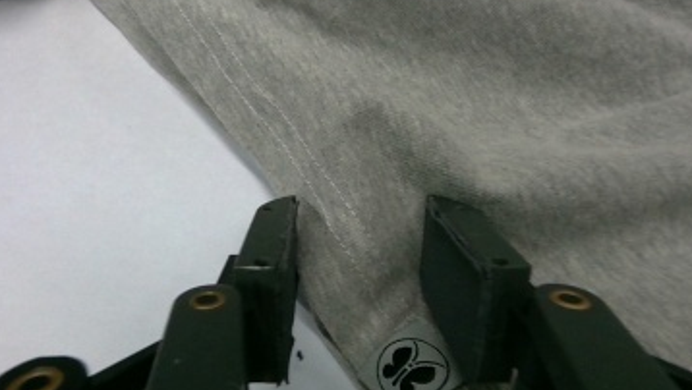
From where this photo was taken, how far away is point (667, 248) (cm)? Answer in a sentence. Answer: Looking through the camera, point (667, 248) is about 9 cm away.
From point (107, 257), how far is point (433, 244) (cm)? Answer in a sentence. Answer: Measured in 3D, the distance from point (107, 257) to point (433, 244) is 9 cm.
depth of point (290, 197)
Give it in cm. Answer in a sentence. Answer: Measured from the camera, point (290, 197) is 10 cm away.
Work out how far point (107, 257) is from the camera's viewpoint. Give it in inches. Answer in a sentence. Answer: The camera is separated from point (107, 257) by 4 in.
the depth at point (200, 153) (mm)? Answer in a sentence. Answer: From the lens, point (200, 153) is about 114 mm away.
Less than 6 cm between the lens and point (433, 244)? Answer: No.
